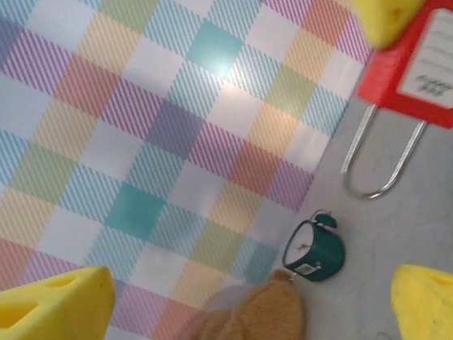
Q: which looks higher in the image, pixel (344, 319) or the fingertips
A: The fingertips.
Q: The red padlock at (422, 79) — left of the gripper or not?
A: No.
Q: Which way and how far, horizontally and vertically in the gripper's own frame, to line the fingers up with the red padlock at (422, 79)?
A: Right 64 millimetres; up 48 millimetres.
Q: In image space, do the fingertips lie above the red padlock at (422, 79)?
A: No.
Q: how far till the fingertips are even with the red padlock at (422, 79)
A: 52 millimetres.
